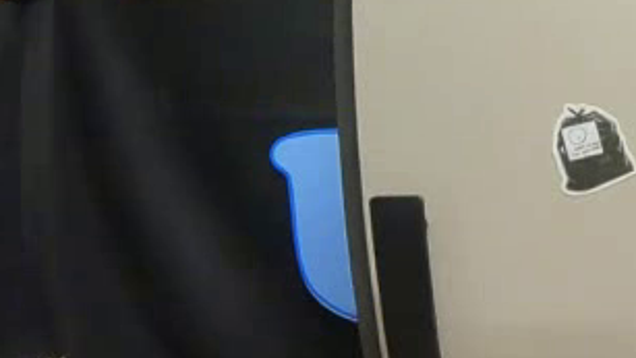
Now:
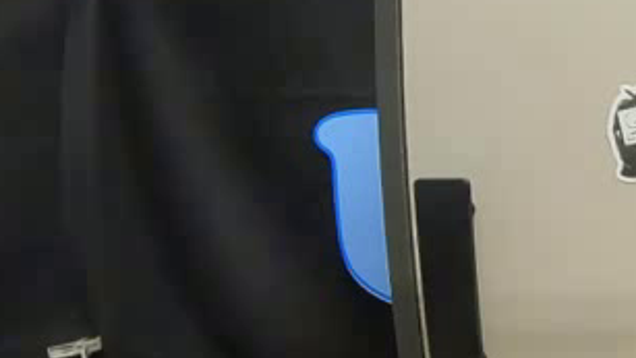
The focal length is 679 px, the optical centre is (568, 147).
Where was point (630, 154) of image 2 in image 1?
[574, 168]
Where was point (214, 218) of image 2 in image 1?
[173, 238]
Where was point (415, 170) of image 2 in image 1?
[369, 188]
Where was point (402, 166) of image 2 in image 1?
[358, 184]
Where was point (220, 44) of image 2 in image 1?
[175, 66]
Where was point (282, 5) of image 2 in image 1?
[236, 27]
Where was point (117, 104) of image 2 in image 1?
[75, 126]
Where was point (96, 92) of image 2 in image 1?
[54, 114]
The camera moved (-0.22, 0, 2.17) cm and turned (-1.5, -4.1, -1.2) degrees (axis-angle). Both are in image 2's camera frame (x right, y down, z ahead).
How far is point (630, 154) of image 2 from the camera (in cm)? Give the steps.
Match in image 1: (574, 168)
Lens distortion: small
Without the rotation = (574, 168) rotated by (1.5, 4.1, 1.2) degrees = (622, 151)
Parallax in x = 622 - 630 = -8 px, too small to triangulate
Depth: about 34.5 cm
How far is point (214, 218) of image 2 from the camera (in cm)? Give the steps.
Match in image 1: (173, 238)
Lens distortion: too large to triangulate
Depth: about 89.4 cm
